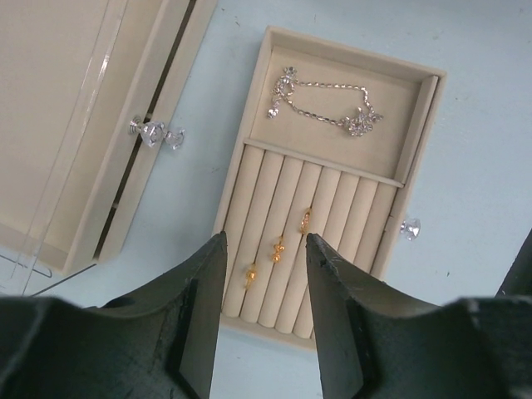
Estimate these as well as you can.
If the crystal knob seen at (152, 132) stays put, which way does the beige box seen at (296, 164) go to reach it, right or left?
left
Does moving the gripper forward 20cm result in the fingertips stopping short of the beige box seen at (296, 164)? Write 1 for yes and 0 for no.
0
